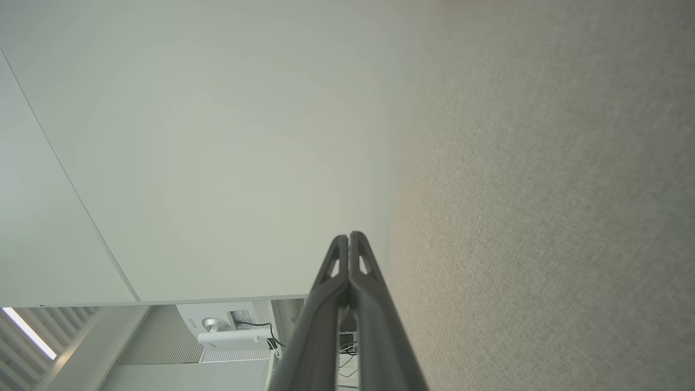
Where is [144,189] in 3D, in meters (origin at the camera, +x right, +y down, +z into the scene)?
(-0.487, -0.068, 0.633)

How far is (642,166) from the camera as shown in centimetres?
10.2

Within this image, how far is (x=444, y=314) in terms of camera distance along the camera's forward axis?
0.28 m

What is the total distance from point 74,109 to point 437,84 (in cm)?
71.3

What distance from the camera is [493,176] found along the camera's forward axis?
7.50 inches

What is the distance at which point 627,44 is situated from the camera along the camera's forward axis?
0.334 feet

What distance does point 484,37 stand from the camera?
19.6 cm

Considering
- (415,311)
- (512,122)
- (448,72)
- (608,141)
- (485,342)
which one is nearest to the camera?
(608,141)

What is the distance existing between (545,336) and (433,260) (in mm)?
154

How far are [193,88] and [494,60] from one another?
1.875ft

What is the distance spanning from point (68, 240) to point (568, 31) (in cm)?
104.7

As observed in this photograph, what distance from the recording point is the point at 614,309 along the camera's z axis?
4.59 inches

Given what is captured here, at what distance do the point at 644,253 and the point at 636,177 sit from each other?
0.102ft

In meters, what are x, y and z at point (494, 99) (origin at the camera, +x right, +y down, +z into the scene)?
(0.104, -0.083, 0.186)

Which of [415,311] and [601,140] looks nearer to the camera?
[601,140]

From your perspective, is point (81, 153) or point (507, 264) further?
point (81, 153)

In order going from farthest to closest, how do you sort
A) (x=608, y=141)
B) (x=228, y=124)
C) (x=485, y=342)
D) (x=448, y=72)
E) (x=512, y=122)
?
(x=228, y=124) > (x=448, y=72) > (x=485, y=342) > (x=512, y=122) > (x=608, y=141)

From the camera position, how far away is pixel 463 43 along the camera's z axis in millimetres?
227

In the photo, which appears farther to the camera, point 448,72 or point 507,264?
point 448,72

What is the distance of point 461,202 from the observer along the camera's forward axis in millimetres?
235

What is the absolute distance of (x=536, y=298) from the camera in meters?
0.16

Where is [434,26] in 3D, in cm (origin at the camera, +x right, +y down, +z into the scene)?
(9.8, -21.4, 29.4)

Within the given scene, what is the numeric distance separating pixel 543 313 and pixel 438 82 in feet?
0.79
